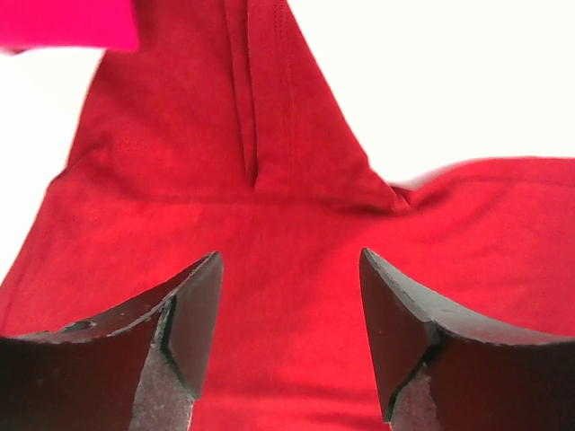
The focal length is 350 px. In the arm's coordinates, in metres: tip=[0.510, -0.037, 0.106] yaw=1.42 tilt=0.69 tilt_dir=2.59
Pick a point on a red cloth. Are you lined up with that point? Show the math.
Red cloth: at (270, 215)
Going straight down, the gripper lands at: (249, 214)
Gap right in the image ≈ 0.013 m
Gap up in the image ≈ -0.002 m
Image right, in the arm's axes = (cos(yaw), sin(yaw)) = (cos(1.42), sin(1.42)) = (0.150, 0.989)
Image up, in the arm's axes = (-sin(yaw), cos(yaw)) = (-0.989, 0.150)
Move = gap right × image right + gap up × image up = 0.013 × (0.150, 0.989) + (-0.002) × (-0.989, 0.150) = (0.004, 0.013) m
Target = tip + move = (0.510, -0.037) + (0.004, 0.013) = (0.514, -0.024) m
Length of the move = √(0.004² + 0.013²) = 0.014 m
Lined up (within 0.02 m)? 0.014 < 0.02, so yes
